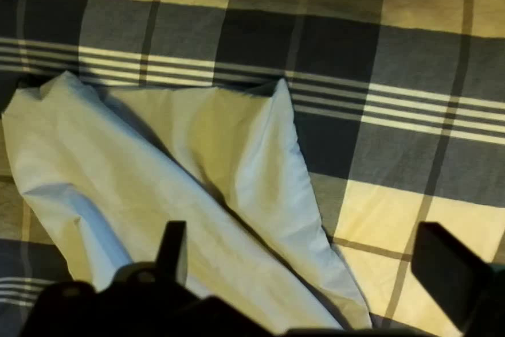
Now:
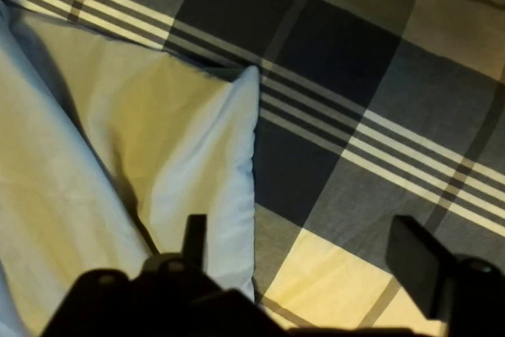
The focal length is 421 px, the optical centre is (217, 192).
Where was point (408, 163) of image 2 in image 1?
[411, 112]
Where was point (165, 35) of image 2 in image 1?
[211, 74]
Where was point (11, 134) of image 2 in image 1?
[125, 175]
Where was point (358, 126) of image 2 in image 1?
[367, 96]
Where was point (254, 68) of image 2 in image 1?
[282, 80]
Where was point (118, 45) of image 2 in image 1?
[181, 91]
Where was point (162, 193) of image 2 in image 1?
[242, 184]
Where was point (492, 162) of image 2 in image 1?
[472, 93]
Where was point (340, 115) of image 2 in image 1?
[352, 93]
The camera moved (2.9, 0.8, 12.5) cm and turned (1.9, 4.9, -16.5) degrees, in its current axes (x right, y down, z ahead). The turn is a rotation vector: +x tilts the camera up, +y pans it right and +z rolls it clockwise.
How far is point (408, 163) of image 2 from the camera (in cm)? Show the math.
Same point in image 1: (411, 112)
Lens distortion: small
Without the rotation = (411, 112) rotated by (-1.9, -4.9, 16.5) degrees = (381, 180)
Parallax in x = 381 - 408 = -27 px
Pixels from centre = 381 - 217 = 164 px
Depth = (focal length · move right - pixels from centre · move ahead) / parallax = (421 · 2.9 - 164 · 12.5) / (-27) = (1220.9 - 2050) / (-27) = -829.1 / (-27) = 30.7 cm
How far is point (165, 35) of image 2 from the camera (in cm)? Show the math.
Same point in image 1: (211, 74)
Lens distortion: small
Without the rotation = (211, 74) rotated by (-1.9, -4.9, 16.5) degrees = (207, 87)
Parallax in y = 87 - 35 = 52 px
Pixels from centre = 87 - 192 = -105 px
Depth = (focal length · move down - pixels from centre · move ahead) / parallax = (421 · 0.8 - (-105) · 12.5) / 52 = (336.8 - (-1312.5)) / 52 = 1649.3 / 52 = 31.7 cm
